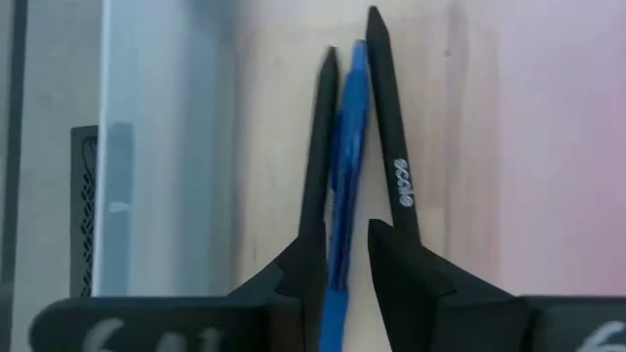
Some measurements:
1. how far r the fingers from the blue pen at (344, 167)
Round it. Spell it out.
Three centimetres.
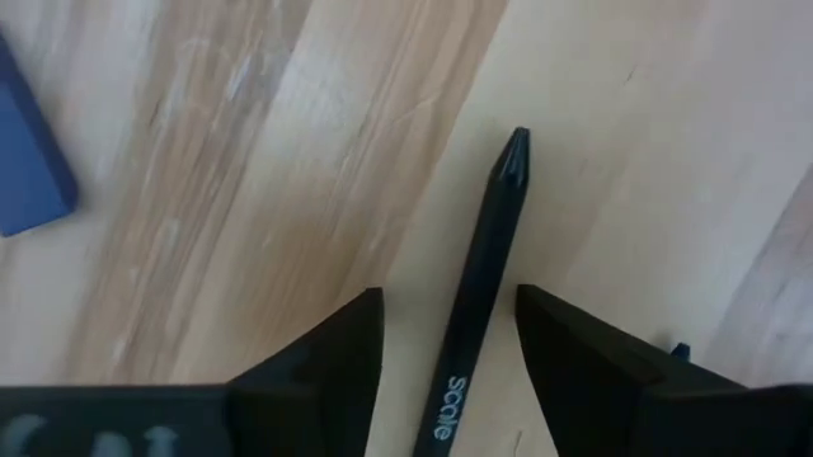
2. how far r the fingers from the black pen at (477, 286)
Round it. Spell it out.
One centimetre.
